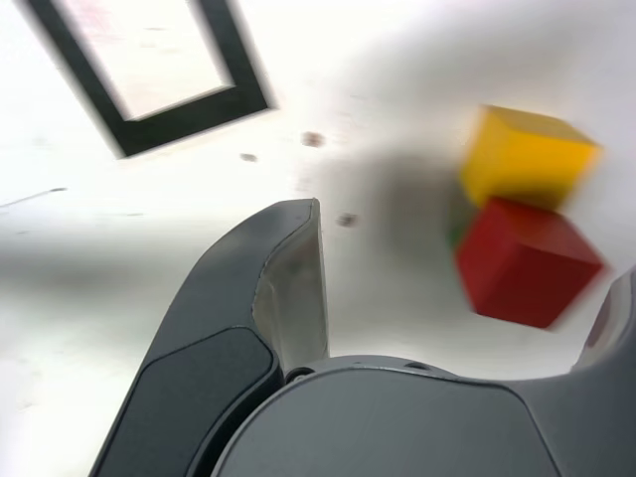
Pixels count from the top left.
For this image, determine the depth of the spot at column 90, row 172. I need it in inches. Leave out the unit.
9.2
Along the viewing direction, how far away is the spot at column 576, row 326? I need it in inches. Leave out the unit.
11.1
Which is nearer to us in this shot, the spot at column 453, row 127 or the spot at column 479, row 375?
spot at column 453, row 127
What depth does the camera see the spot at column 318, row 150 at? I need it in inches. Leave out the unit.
8.6
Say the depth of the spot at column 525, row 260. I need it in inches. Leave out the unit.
6.0
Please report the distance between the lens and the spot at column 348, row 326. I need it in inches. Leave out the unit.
11.6
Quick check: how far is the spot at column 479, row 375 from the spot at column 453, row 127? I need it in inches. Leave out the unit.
8.5
